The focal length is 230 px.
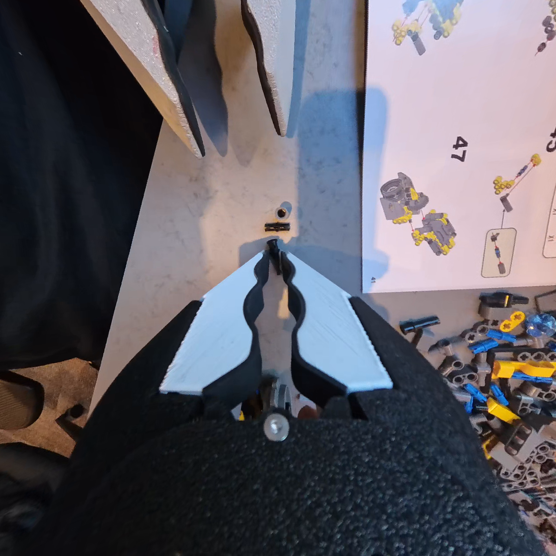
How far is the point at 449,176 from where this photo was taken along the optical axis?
0.435ft

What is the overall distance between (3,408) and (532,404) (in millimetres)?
528

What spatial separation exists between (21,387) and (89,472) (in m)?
0.369

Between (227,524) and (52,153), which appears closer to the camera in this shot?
(227,524)

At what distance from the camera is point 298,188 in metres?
0.146

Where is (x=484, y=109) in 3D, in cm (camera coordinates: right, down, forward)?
(10.6, -8.6, 11.9)

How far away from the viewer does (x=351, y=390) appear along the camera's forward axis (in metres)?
0.063

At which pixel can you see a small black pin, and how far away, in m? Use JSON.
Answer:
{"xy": [274, 251], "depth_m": 0.154}

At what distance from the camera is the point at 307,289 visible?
0.336 feet

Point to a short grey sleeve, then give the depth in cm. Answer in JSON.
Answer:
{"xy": [282, 213], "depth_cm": 15.1}

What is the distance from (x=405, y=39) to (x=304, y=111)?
5.4cm

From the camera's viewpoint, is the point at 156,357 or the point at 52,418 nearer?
the point at 156,357

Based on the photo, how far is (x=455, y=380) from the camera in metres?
0.161

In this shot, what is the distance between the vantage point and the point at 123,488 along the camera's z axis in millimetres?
43

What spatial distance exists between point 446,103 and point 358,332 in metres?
0.130

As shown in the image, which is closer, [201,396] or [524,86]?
[201,396]

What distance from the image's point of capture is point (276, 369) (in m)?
0.182

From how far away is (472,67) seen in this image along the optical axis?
113mm

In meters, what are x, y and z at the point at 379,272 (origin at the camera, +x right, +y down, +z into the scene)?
(0.066, -0.004, 0.153)
